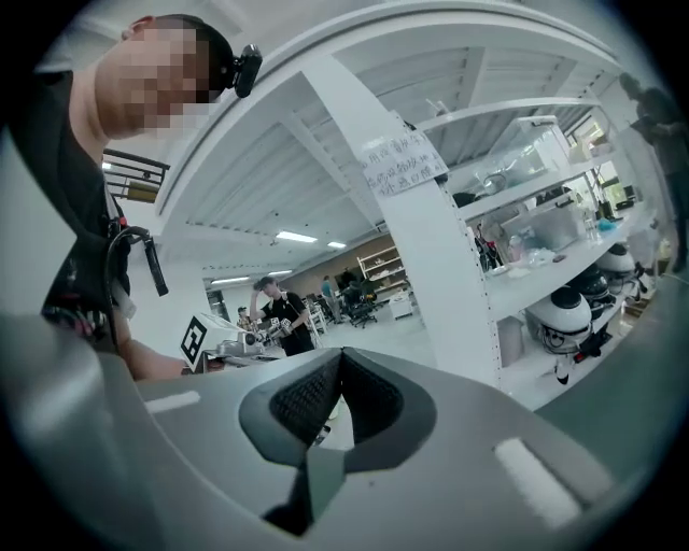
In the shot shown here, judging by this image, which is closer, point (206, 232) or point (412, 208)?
point (412, 208)

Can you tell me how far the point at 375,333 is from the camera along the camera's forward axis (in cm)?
335.5

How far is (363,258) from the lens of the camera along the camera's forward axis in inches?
171.62

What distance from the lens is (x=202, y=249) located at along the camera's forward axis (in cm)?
267.2

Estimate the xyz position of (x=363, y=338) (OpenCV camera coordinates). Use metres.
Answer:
(0.358, 1.447, 3.262)

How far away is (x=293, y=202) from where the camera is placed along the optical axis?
2671mm

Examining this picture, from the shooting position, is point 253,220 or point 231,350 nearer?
point 231,350

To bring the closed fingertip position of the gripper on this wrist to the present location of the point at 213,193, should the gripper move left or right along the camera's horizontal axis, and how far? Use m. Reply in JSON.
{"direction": "left", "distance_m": 1.675}

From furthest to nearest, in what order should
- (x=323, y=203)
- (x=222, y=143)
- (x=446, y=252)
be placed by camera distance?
(x=323, y=203) → (x=222, y=143) → (x=446, y=252)

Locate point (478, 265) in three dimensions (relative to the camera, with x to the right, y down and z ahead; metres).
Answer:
(0.499, -0.017, 0.515)

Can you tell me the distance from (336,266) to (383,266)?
130.4 centimetres

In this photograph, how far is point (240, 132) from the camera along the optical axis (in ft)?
3.136

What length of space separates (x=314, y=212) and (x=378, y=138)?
2981 mm

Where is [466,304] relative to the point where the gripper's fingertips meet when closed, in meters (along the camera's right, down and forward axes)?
(0.419, 0.064, 0.371)

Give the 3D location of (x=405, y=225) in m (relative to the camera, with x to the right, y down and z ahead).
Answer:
(0.200, -0.151, 0.523)

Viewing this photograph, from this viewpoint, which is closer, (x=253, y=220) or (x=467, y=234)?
(x=467, y=234)

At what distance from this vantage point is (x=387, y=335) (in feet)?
9.887

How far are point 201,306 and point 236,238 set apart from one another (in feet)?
5.195

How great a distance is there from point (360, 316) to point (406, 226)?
13.604 feet

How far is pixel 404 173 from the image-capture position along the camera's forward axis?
19.91 inches

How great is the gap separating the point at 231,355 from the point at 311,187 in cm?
274.2

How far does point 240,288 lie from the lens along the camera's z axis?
431.6cm

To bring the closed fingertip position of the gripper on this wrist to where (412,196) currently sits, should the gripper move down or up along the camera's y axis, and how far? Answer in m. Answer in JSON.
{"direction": "up", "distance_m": 0.306}

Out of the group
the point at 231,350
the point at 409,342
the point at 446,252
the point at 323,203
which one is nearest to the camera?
the point at 231,350

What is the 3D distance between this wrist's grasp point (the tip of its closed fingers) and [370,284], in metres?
4.340

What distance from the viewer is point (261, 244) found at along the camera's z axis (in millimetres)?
3272

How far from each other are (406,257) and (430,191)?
24.8 centimetres
